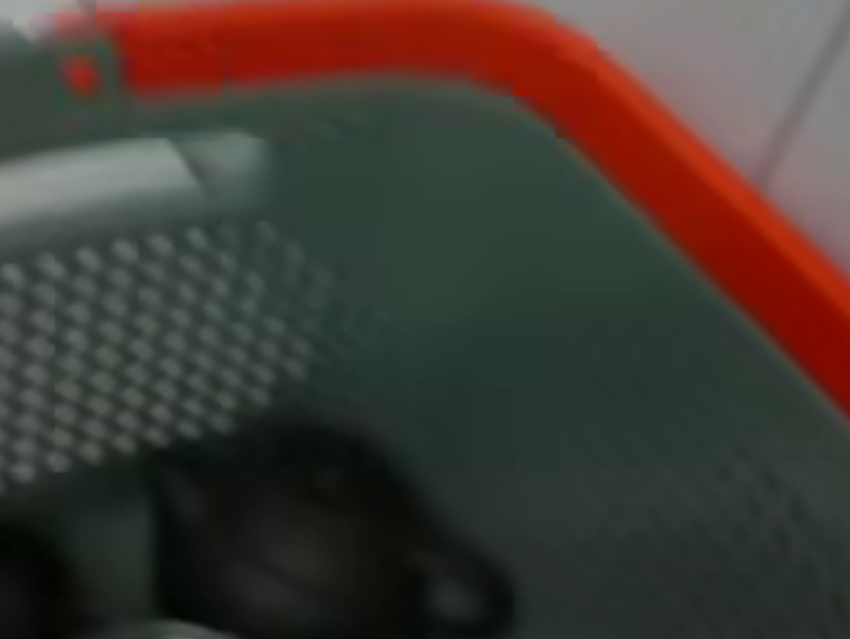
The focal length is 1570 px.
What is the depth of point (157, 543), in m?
0.453
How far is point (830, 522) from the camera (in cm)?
36.3
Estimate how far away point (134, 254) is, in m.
0.417
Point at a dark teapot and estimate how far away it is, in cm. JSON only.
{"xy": [298, 546], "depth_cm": 43.5}
